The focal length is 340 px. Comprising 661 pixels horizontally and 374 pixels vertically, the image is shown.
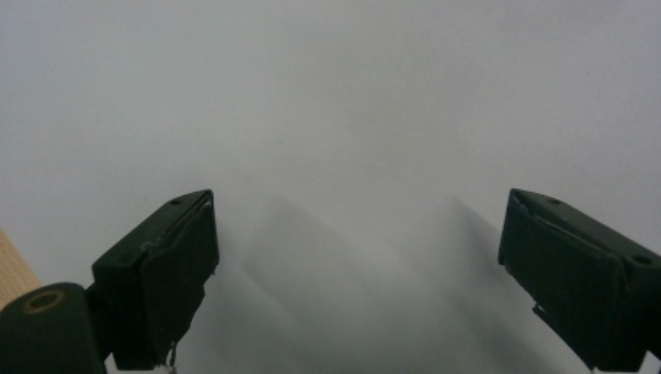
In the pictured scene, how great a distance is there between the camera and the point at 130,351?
2.51 inches

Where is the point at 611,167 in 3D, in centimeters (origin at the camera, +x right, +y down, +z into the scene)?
(9.6, -0.7, 11.5)

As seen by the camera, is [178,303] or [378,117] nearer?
[178,303]

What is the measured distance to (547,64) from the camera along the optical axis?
4.98 inches

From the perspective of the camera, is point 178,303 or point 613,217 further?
point 613,217

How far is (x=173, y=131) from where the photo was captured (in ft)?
0.416

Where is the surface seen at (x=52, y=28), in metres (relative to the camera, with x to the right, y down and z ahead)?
(-0.118, -0.067, 0.143)

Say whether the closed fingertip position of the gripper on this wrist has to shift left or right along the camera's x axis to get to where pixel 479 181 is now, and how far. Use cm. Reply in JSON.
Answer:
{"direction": "right", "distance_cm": 4.2}

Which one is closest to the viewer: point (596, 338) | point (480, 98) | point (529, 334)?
point (596, 338)

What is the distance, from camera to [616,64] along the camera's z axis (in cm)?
12.5

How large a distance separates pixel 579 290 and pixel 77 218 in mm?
149

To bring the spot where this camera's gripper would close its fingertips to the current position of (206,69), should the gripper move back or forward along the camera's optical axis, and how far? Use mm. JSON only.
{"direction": "forward", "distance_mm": 21}

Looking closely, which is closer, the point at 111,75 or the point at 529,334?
the point at 529,334

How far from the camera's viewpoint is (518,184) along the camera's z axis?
0.377 ft

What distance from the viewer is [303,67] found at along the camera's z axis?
13.2 cm

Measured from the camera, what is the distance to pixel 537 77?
12.5 centimetres

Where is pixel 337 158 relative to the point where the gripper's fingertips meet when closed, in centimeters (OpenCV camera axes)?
(-0.6, -1.7, 0.9)

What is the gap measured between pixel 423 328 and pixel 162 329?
7.5 centimetres

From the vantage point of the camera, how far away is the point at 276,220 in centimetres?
11.6

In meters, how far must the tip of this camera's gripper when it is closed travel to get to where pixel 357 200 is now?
0.005

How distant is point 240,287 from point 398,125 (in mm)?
78

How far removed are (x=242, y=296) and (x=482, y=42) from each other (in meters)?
0.129

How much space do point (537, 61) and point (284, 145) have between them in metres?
0.100

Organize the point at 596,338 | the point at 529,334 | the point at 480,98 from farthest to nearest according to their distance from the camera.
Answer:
the point at 480,98, the point at 529,334, the point at 596,338

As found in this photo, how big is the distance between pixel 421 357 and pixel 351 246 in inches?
1.56

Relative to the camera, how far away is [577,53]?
0.127 m

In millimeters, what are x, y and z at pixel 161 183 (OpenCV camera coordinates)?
(-61, -1, 122)
